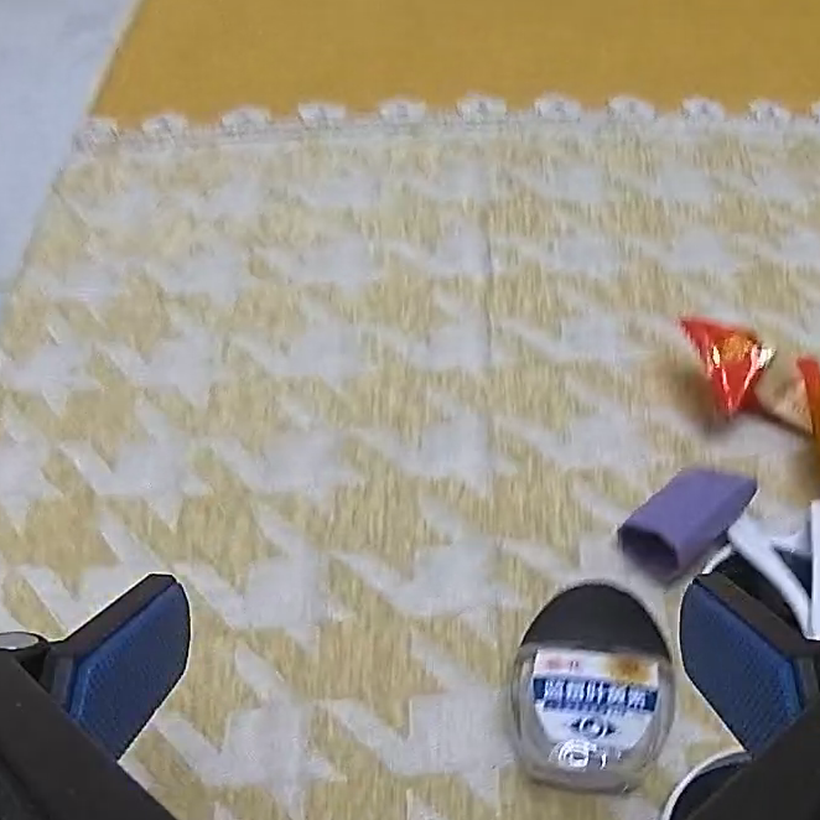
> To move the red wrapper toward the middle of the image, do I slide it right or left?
left
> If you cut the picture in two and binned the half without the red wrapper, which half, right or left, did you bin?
left
